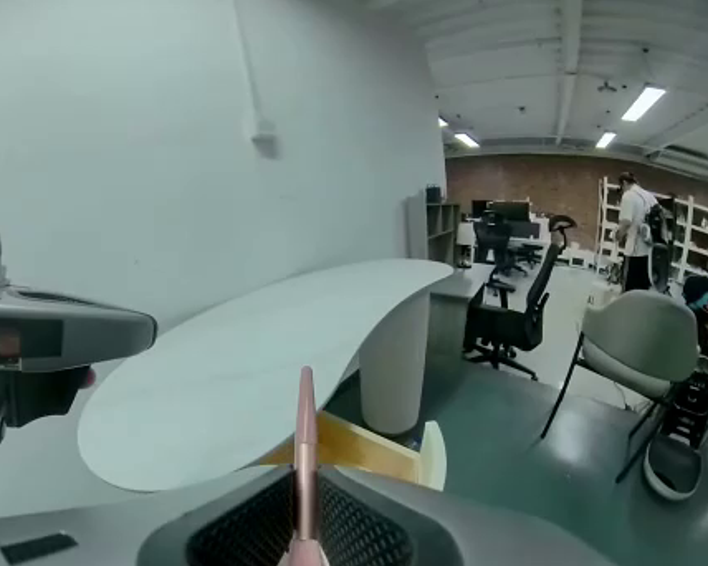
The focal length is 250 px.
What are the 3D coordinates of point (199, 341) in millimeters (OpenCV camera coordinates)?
(-368, 129, 517)

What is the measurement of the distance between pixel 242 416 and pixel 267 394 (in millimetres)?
52

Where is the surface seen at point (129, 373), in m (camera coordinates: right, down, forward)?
(-0.496, 0.179, 0.398)

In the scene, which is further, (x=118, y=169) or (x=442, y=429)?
(x=442, y=429)

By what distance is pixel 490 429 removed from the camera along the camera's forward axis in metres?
1.058

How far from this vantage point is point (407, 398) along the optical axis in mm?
995

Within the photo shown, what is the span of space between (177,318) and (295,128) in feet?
2.828

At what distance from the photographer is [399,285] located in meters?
0.789

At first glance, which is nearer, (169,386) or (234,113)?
(169,386)

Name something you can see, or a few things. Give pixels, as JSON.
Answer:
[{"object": "pink brush", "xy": [306, 470]}]

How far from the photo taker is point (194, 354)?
45.6 centimetres

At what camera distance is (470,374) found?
148.3 centimetres

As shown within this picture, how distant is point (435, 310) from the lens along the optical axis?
5.558ft

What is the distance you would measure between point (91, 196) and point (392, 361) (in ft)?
3.618

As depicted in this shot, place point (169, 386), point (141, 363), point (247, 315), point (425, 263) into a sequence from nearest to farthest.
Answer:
1. point (169, 386)
2. point (141, 363)
3. point (247, 315)
4. point (425, 263)

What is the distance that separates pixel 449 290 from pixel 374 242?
611mm

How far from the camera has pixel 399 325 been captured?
87.2 centimetres

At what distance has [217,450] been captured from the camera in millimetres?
225
